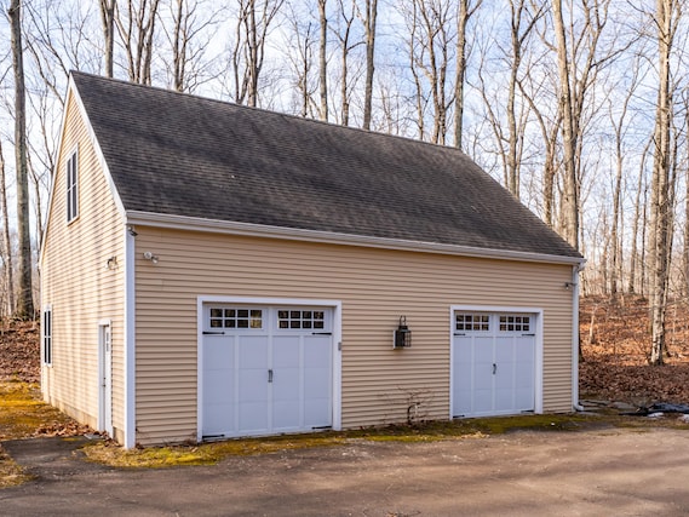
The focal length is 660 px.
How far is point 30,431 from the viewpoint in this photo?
10705mm

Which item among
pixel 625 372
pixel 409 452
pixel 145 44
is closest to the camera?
pixel 409 452

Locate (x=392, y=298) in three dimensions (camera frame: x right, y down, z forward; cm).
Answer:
(84, 70, 1149)

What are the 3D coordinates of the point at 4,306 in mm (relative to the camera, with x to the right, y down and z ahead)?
(-20177, 2872, 39477)

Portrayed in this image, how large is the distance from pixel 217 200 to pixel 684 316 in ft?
81.8

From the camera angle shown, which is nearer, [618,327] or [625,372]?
[625,372]

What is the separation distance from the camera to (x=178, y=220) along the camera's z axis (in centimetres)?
931

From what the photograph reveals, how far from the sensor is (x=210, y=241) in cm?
977

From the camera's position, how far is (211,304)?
989cm

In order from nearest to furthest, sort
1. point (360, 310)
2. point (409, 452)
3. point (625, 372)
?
point (409, 452) → point (360, 310) → point (625, 372)

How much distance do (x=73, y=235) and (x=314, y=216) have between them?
480 centimetres

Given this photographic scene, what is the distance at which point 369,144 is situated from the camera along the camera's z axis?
584 inches

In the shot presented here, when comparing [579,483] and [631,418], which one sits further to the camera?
[631,418]

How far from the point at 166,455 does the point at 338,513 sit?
127 inches

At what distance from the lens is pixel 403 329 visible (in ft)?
37.5

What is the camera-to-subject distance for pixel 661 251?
62.5 feet

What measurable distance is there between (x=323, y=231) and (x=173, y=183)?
242 centimetres

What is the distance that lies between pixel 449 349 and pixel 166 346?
5280 mm

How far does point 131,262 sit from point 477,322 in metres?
6.69

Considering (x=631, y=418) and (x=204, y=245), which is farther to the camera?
(x=631, y=418)

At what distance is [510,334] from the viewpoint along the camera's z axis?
43.0 ft

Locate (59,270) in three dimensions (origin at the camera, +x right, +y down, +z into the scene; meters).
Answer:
(-5.73, 0.24, 13.39)

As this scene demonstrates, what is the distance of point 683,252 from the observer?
93.8 ft
